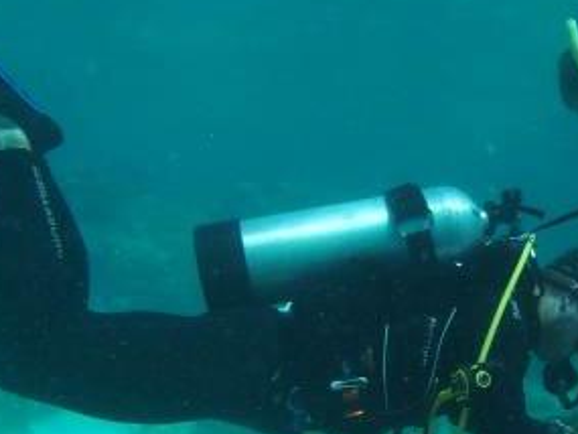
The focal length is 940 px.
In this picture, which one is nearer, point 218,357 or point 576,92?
point 218,357

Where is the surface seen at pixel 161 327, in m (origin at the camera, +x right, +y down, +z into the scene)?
(-0.59, 0.53, 4.69)

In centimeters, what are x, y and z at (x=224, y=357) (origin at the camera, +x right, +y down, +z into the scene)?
(-29, 65, 450)

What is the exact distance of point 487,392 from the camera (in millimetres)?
3670

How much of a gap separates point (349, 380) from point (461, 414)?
0.50 meters

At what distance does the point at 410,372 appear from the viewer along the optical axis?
3.90 meters

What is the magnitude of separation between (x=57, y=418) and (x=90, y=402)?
13423 millimetres

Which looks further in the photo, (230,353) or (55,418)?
(55,418)

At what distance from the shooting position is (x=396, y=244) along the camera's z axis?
14.4 ft

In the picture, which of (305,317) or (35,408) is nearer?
(305,317)

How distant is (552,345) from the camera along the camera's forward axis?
160 inches

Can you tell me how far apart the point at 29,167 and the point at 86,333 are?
854mm

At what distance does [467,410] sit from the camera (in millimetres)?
3772

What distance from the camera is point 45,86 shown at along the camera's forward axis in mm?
81473

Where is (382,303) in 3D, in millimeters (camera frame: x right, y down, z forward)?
(406, 375, 4095)

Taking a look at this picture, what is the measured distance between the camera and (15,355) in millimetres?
4751

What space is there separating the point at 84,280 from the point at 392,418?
1866 mm

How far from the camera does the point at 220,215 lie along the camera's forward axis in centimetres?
2869

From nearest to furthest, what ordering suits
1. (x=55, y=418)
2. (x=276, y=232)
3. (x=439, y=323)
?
(x=439, y=323)
(x=276, y=232)
(x=55, y=418)

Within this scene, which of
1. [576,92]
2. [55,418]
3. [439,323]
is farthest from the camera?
[55,418]

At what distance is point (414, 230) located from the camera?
4.30 m

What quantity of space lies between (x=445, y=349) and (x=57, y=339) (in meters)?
1.88

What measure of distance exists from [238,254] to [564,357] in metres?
1.58
